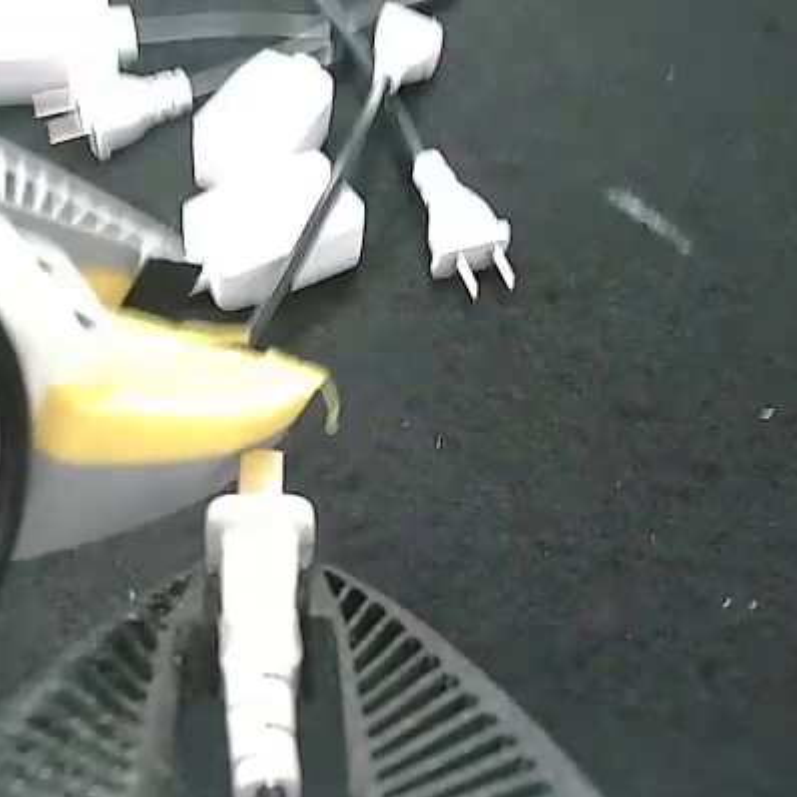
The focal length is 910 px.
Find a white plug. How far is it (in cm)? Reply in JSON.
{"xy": [467, 239], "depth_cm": 27.3}
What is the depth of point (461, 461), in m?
0.250
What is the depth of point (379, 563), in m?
0.233
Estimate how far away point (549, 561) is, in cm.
23.6
